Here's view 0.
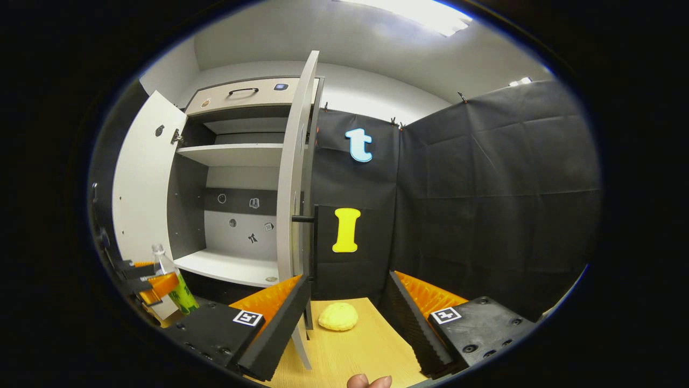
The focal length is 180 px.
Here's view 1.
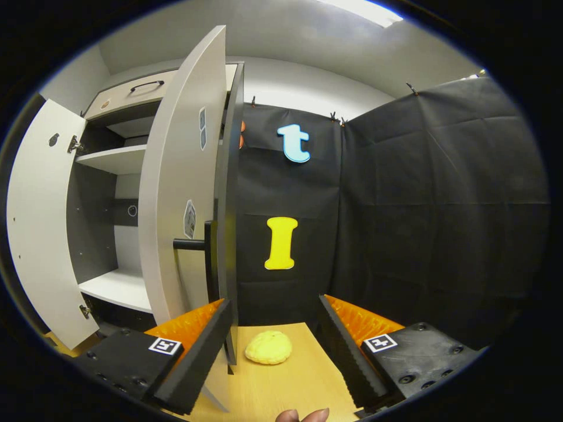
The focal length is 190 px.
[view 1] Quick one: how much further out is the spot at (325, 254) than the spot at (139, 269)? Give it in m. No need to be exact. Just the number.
0.50

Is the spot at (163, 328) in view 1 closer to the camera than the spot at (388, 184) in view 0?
yes

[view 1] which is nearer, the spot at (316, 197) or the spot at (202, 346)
spot at (202, 346)

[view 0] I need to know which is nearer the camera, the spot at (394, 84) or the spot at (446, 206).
spot at (446, 206)

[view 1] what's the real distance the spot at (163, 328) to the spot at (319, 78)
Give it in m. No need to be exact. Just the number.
2.54

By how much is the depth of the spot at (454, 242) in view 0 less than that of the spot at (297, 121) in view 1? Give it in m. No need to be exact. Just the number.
0.38

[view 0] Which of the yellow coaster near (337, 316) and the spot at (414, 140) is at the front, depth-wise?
yellow coaster near (337, 316)

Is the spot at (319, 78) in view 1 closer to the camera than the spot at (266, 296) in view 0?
no

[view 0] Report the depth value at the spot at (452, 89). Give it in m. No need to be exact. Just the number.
1.96

